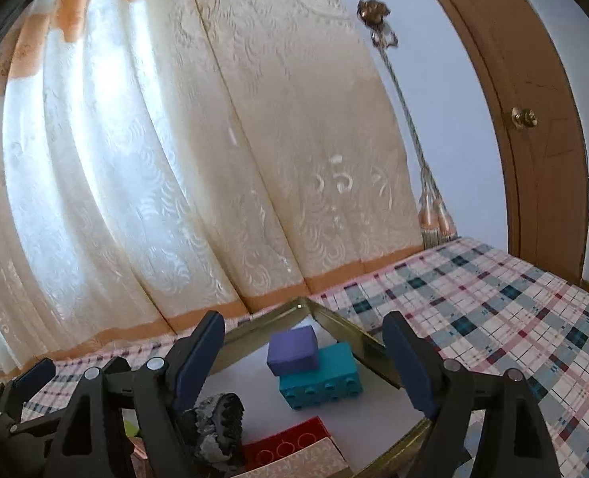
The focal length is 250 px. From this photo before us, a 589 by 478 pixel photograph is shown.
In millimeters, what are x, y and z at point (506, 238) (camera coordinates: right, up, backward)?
(526, 7, -441)

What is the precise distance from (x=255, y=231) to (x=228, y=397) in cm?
21.1

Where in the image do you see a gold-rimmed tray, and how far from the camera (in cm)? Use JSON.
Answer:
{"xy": [339, 324], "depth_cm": 21.4}

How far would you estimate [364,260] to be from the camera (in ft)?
1.145

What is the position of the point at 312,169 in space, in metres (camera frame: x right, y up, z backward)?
(0.022, 0.086, -0.295)

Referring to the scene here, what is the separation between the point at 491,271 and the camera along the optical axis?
238 mm

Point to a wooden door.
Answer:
[538,133]

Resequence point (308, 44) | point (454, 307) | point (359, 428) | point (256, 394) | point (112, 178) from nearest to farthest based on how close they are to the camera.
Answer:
1. point (359, 428)
2. point (256, 394)
3. point (454, 307)
4. point (308, 44)
5. point (112, 178)

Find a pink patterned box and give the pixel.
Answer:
(288, 472)

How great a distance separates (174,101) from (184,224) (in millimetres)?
171

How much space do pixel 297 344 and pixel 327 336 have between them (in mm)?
69

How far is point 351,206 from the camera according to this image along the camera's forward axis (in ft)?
1.040

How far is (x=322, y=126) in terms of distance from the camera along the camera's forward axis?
0.279 meters

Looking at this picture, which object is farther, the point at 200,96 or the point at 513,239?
the point at 513,239

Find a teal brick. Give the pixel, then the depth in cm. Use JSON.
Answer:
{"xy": [323, 380], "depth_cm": 15.6}

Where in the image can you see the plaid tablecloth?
[518,324]

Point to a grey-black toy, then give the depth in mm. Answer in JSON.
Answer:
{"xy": [216, 420], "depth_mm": 125}

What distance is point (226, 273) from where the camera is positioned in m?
0.339

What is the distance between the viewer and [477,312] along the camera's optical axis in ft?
0.629

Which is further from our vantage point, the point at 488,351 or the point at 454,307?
the point at 454,307

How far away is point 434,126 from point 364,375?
16.37 inches

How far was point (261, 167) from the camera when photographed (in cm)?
29.2

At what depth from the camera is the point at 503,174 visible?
1.312ft
